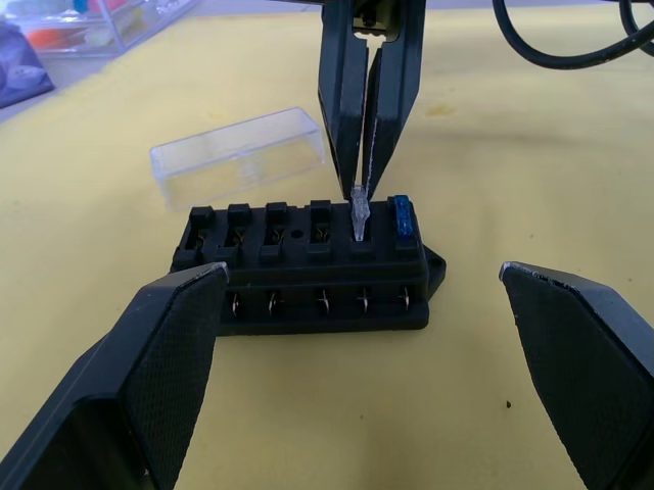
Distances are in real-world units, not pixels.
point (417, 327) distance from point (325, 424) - 4.6 centimetres
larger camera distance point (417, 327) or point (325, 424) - Point (417, 327)
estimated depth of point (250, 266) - 13.8 centimetres
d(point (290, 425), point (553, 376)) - 7.6 centimetres
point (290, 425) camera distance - 12.2 centimetres
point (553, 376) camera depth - 8.0 centimetres
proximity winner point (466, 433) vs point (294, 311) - Point (466, 433)
